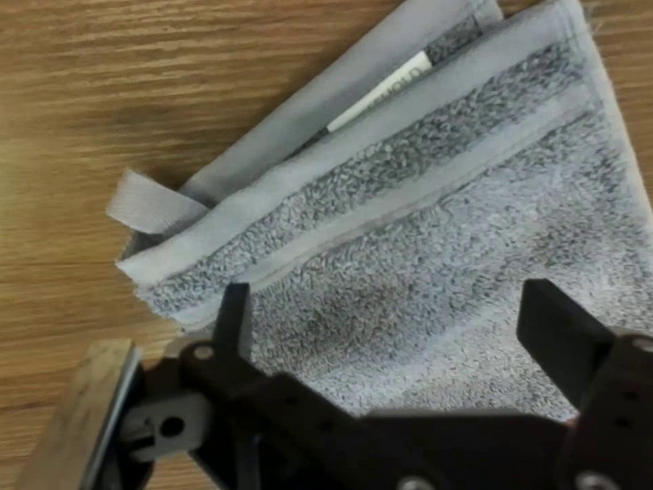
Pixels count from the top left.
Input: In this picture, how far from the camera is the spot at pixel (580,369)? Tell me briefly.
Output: Roughly 13.2 cm.
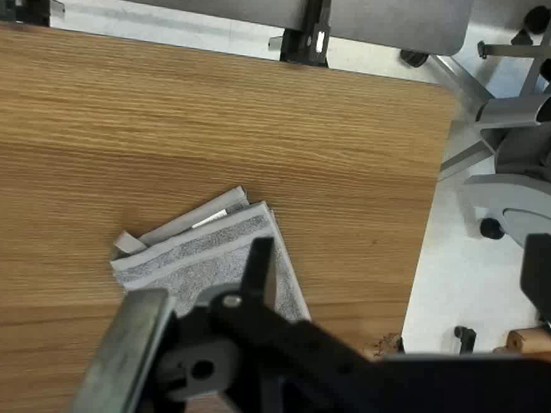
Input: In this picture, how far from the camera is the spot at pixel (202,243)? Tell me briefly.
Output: Roughly 49.5 cm.
